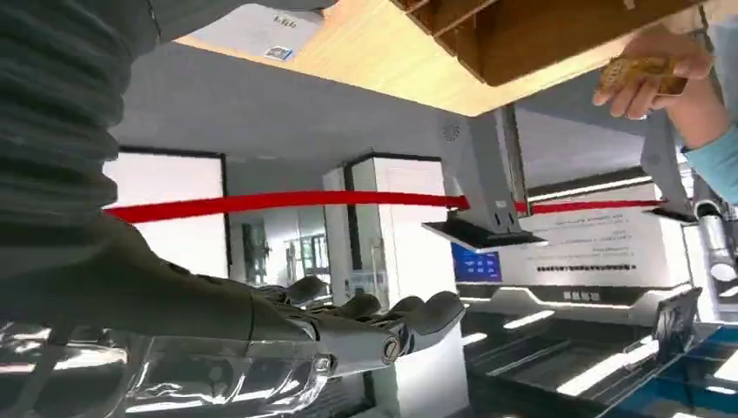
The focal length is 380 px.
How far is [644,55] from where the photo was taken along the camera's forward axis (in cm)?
44.4

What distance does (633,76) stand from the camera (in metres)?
0.43

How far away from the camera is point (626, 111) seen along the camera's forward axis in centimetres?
46.0

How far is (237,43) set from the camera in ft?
1.26

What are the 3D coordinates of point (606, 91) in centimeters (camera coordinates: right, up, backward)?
(28.9, 14.7, -45.6)

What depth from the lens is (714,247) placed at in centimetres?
166.8

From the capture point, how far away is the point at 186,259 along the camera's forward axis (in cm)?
300.7

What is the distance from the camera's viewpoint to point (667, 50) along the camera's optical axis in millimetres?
430

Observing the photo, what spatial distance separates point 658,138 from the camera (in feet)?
8.93

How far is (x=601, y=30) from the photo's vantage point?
0.23 m
